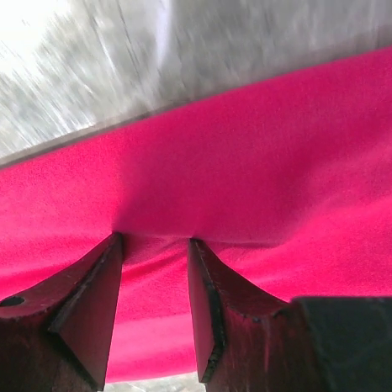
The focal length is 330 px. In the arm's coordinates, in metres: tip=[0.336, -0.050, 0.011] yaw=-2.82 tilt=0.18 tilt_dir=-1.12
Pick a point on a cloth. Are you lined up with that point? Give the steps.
Cloth: at (226, 168)
Going straight down, the gripper lands at: (153, 238)
Error right in the image ≈ 0.029 m
Error up in the image ≈ 0.039 m
Image right, in the arm's axes = (cos(yaw), sin(yaw)) = (cos(-2.82), sin(-2.82)) = (-0.949, -0.316)
Image up, in the arm's axes = (-sin(yaw), cos(yaw)) = (0.316, -0.949)
Move = error right · image right + error up · image up = 0.029 · (-0.949, -0.316) + 0.039 · (0.316, -0.949) = (-0.015, -0.046) m
Goal = tip + move = (0.336, -0.050) + (-0.015, -0.046) = (0.321, -0.096) m
Length of the move = √((-0.015)² + (-0.046)²) = 0.048 m
Lined up (within 0.02 m)? 0.048 ≥ 0.02, so no
